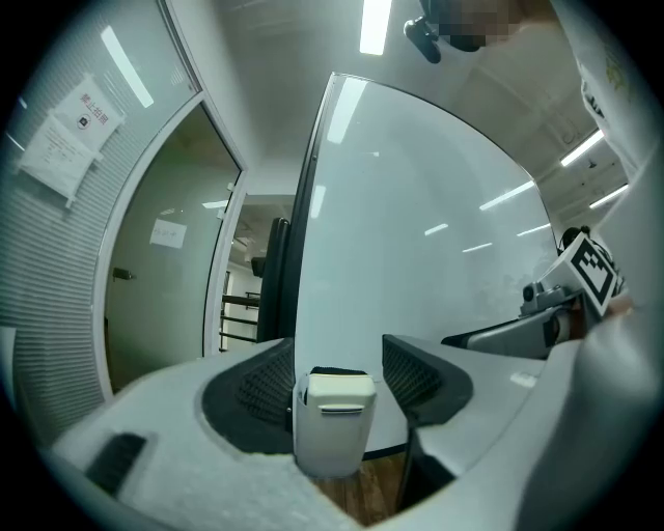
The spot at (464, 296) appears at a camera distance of 205 mm.
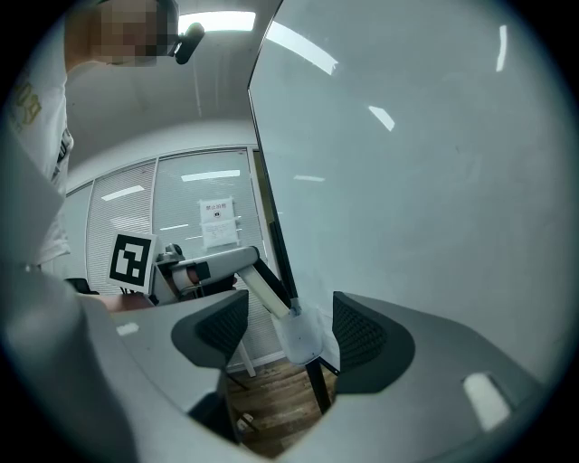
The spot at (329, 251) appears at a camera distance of 169 mm.
